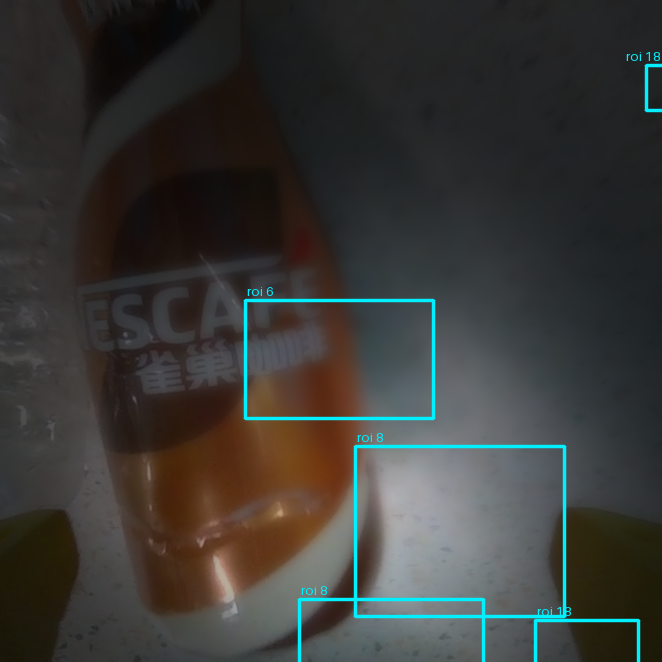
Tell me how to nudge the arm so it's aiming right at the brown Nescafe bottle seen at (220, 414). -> Adjust 1.6 cm to the left and 1.9 cm up.
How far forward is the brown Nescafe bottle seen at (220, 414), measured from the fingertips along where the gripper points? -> Approximately 1.0 cm.
